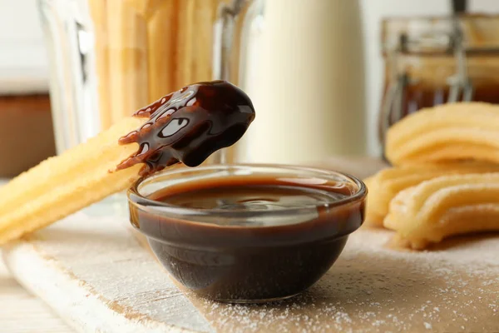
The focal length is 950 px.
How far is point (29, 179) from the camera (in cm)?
44.1
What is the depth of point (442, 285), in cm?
39.0
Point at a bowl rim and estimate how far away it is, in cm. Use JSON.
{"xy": [234, 213], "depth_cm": 34.4}
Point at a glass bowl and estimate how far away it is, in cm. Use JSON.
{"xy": [248, 231], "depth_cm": 34.5}
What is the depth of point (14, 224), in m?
0.45
